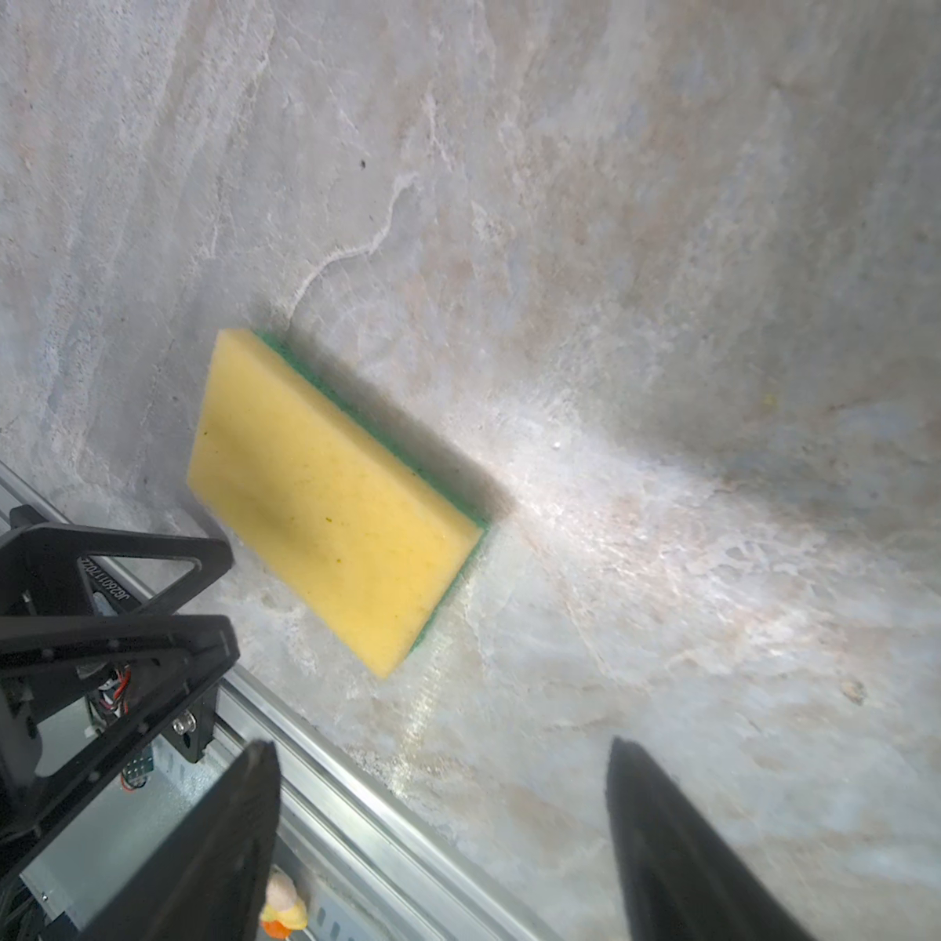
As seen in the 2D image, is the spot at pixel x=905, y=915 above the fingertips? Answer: no
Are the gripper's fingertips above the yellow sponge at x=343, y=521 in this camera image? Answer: no
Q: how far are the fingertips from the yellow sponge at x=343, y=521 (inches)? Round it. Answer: 4in
